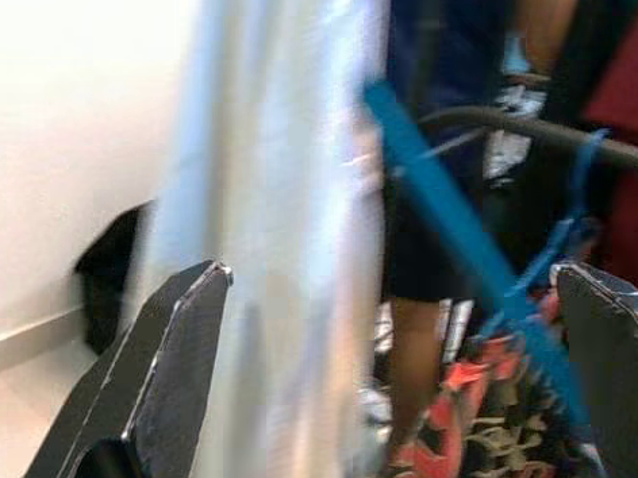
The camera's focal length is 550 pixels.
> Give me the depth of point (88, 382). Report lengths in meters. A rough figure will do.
0.08 m
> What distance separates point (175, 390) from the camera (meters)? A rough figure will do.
0.08 m
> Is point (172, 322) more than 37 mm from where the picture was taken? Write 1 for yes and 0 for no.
1
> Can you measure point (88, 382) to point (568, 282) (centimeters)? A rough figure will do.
9 cm
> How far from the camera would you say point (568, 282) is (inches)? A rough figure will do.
4 in
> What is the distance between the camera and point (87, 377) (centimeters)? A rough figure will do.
8 cm
